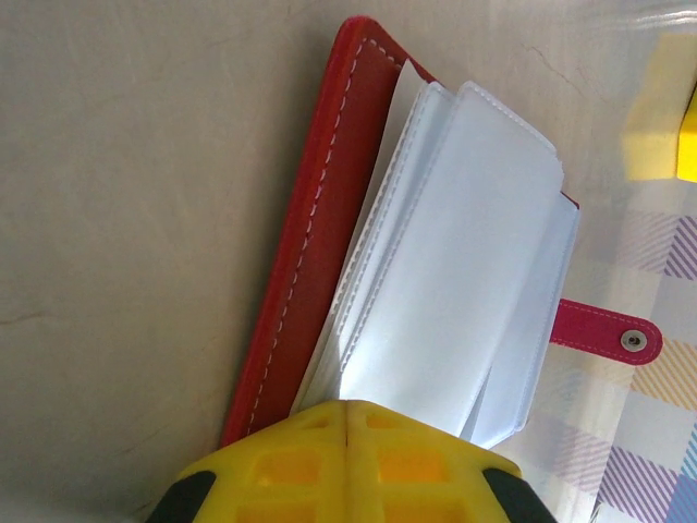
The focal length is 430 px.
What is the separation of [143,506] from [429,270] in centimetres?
6.7

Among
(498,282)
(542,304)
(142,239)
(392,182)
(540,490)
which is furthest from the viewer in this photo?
(540,490)

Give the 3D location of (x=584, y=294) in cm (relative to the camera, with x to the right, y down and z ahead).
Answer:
(14.4, 1.9, 25.3)

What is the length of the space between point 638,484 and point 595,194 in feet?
1.99

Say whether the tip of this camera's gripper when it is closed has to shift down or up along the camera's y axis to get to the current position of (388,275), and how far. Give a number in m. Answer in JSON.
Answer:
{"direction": "up", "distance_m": 0.033}

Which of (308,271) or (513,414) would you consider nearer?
(308,271)

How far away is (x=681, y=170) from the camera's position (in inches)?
16.69

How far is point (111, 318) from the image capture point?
57mm

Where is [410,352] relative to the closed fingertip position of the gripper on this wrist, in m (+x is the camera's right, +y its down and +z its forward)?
(0.014, -0.015, 0.003)

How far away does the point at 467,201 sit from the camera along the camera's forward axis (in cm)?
9.4

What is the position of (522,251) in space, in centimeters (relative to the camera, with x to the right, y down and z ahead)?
(5.0, -0.3, 11.8)

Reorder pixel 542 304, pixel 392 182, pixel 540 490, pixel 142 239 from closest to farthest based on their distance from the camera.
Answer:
pixel 142 239 → pixel 392 182 → pixel 542 304 → pixel 540 490

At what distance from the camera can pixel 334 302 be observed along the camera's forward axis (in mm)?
80

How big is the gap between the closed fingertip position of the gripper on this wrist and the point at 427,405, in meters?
0.02

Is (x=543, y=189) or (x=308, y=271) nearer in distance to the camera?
(x=308, y=271)

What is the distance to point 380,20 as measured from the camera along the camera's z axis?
0.08 m

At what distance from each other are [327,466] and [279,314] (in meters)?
0.03

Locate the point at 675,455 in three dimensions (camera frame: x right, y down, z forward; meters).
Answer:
(0.463, 0.268, 0.588)

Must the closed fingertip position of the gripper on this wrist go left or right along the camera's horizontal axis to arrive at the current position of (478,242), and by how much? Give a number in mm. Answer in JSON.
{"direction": "right", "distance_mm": 31}

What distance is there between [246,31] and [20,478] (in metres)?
0.07

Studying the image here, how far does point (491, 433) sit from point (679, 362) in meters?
0.62

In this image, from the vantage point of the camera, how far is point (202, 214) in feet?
0.21

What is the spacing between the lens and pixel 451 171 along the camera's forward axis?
87 millimetres

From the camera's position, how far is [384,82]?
0.07 metres

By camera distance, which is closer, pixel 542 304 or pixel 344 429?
pixel 344 429

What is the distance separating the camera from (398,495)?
0.188ft

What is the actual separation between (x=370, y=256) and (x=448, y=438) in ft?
0.11
